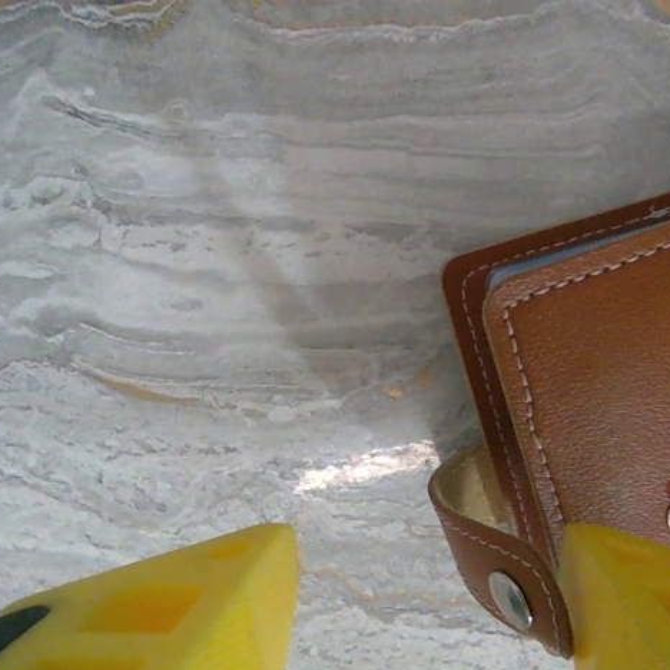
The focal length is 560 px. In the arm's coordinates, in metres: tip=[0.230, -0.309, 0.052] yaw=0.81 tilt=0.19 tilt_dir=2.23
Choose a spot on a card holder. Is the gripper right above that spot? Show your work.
Card holder: at (666, 351)
Going straight down, the gripper lands at: (425, 492)
Gap right in the image ~ 0.039 m
Gap up in the image ~ 0.033 m
Image right, in the arm's axes = (cos(yaw), sin(yaw)) = (cos(0.81), sin(0.81)) = (0.689, 0.724)
Image up, in the arm's axes = (-sin(yaw), cos(yaw)) = (-0.724, 0.689)
Move = gap right * image right + gap up * image up = 0.039 * (0.689, 0.724) + 0.033 * (-0.724, 0.689) = (0.003, 0.051) m
Target = tip + move = (0.230, -0.309) + (0.003, 0.051) = (0.233, -0.258) m
Distance to move = sqrt(0.003**2 + 0.051**2) = 0.051 m
Lined up (within 0.02 m)? 0.051 >= 0.02, so no
